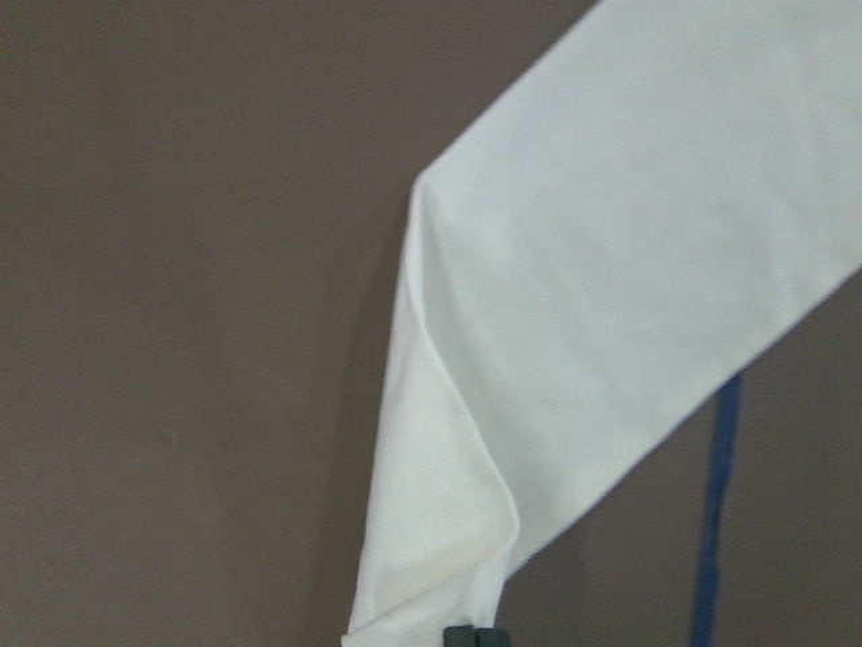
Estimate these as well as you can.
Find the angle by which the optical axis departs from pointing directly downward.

approx. 15°

